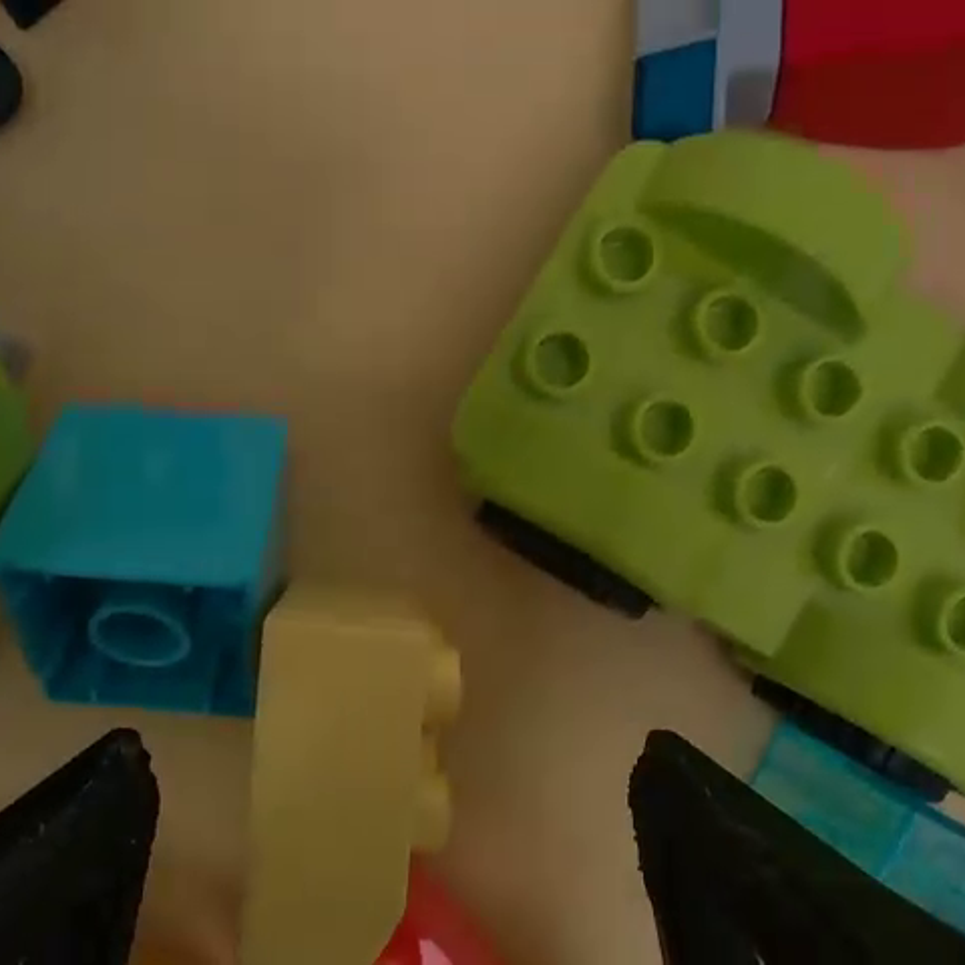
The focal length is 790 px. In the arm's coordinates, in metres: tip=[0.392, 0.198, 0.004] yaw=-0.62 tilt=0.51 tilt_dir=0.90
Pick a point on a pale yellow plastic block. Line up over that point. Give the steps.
Pale yellow plastic block: pixel (360, 682)
Going straight down, the gripper lands at: (389, 775)
Error right in the picture ≈ -0.003 m
Error up in the picture ≈ 0.011 m
Picture right, in the arm's axes = (cos(yaw), sin(yaw)) = (cos(-0.62), sin(-0.62)) = (0.814, -0.581)
Picture up, in the arm's axes = (-sin(yaw), cos(yaw)) = (0.581, 0.814)
Move = error right * picture right + error up * picture up = -0.003 * (0.814, -0.581) + 0.011 * (0.581, 0.814) = (0.004, 0.011) m
New position = tip + move = (0.392, 0.198) + (0.004, 0.011) = (0.396, 0.209) m
Length of the move = sqrt(0.004^2 + 0.011^2) = 0.012 m
Lined up before the move (within 0.02 m)? 0.012 < 0.02, so yes
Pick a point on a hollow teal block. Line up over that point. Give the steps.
Hollow teal block: pixel (133, 557)
Going straight down, the gripper lands at: (389, 775)
Error right in the picture ≈ -0.031 m
Error up in the picture ≈ 0.026 m
Picture right, in the arm's axes = (cos(yaw), sin(yaw)) = (cos(-0.62), sin(-0.62)) = (0.814, -0.581)
Picture up, in the arm's axes = (-sin(yaw), cos(yaw)) = (0.581, 0.814)
Move = error right * picture right + error up * picture up = -0.031 * (0.814, -0.581) + 0.026 * (0.581, 0.814) = (-0.010, 0.039) m
New position = tip + move = (0.392, 0.198) + (-0.010, 0.039) = (0.382, 0.237) m
Length of the move = sqrt((-0.010)^2 + 0.039^2) = 0.040 m
Lined up before the move (within 0.02 m)? 0.040 >= 0.02, so no
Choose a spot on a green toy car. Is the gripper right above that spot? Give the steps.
Green toy car: pixel (718, 421)
Going straight down, the gripper lands at: (389, 775)
Error right in the picture ≈ 0.045 m
Error up in the picture ≈ 0.043 m
Picture right, in the arm's axes = (cos(yaw), sin(yaw)) = (cos(-0.62), sin(-0.62)) = (0.814, -0.581)
Picture up, in the arm's axes = (-sin(yaw), cos(yaw)) = (0.581, 0.814)
Move = error right * picture right + error up * picture up = 0.045 * (0.814, -0.581) + 0.043 * (0.581, 0.814) = (0.062, 0.009) m
New position = tip + move = (0.392, 0.198) + (0.062, 0.009) = (0.454, 0.207) m
Length of the move = sqrt(0.062^2 + 0.009^2) = 0.063 m
Lined up (within 0.02 m)? 0.063 >= 0.02, so no
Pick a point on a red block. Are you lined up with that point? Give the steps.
Red block: pixel (875, 71)
Going straight down, the gripper lands at: (389, 775)
Error right in the picture ≈ 0.072 m
Error up in the picture ≈ 0.094 m
Picture right, in the arm's axes = (cos(yaw), sin(yaw)) = (cos(-0.62), sin(-0.62)) = (0.814, -0.581)
Picture up, in the arm's axes = (-sin(yaw), cos(yaw)) = (0.581, 0.814)
Move = error right * picture right + error up * picture up = 0.072 * (0.814, -0.581) + 0.094 * (0.581, 0.814) = (0.113, 0.035) m
New position = tip + move = (0.392, 0.198) + (0.113, 0.035) = (0.505, 0.233) m
Length of the move = sqrt(0.113^2 + 0.035^2) = 0.118 m
Lined up (within 0.02 m)? 0.118 >= 0.02, so no
